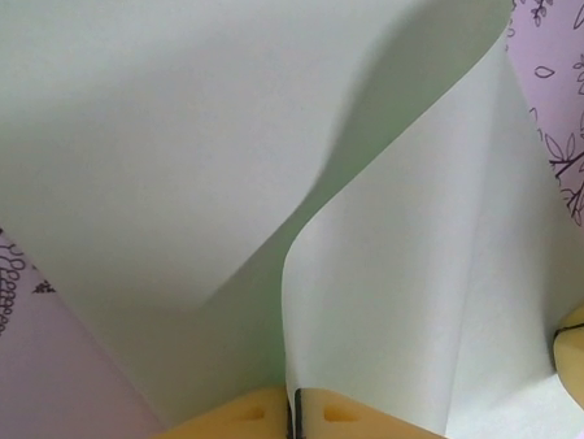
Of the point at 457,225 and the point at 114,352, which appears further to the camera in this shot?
the point at 457,225

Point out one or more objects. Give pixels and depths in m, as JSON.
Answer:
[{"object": "paper", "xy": [191, 109], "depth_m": 0.083}]

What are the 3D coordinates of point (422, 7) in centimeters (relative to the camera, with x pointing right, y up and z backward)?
(2.5, 4.1, -9.9)

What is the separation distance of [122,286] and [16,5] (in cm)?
4.5

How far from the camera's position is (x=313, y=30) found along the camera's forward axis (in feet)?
0.297

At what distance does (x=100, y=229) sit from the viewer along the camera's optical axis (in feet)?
0.262

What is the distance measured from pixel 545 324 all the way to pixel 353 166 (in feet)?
0.216

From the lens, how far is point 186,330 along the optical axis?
0.284 feet

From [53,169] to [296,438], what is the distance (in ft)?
0.177

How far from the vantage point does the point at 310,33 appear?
9.1cm

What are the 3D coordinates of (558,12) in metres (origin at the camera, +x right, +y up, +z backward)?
(0.059, 0.046, -0.113)

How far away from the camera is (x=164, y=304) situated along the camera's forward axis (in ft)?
0.278

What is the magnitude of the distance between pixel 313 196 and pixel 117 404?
50 mm

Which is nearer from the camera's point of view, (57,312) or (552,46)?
(57,312)

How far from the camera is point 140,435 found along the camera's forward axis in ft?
0.283

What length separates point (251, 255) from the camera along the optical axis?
0.090m

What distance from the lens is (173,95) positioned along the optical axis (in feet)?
0.269

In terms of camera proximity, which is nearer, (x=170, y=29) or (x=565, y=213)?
(x=170, y=29)
